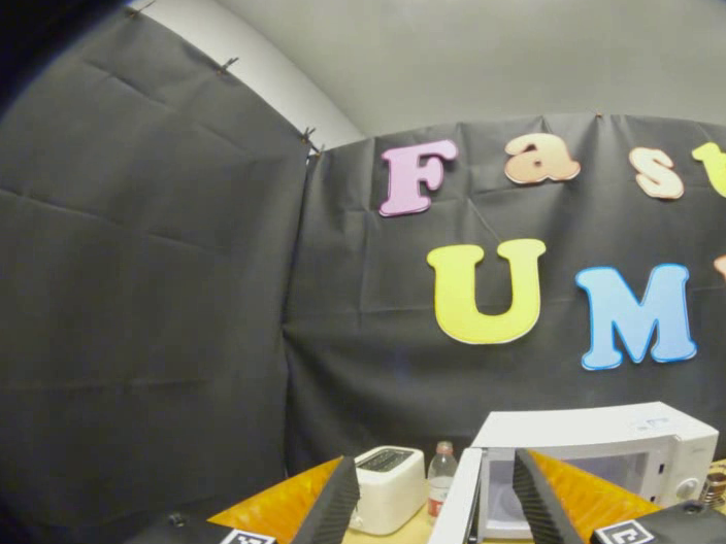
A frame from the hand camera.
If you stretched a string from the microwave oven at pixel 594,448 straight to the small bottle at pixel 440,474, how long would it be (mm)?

Straight line: 336 millimetres.

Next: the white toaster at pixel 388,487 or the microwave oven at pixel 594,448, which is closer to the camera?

That's the microwave oven.

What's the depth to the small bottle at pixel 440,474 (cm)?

Its depth is about 54.7 centimetres.

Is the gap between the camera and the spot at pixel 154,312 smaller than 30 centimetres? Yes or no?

No.

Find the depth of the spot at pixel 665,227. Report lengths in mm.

The depth is 682 millimetres.

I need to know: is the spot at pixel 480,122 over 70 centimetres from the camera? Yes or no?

Yes.

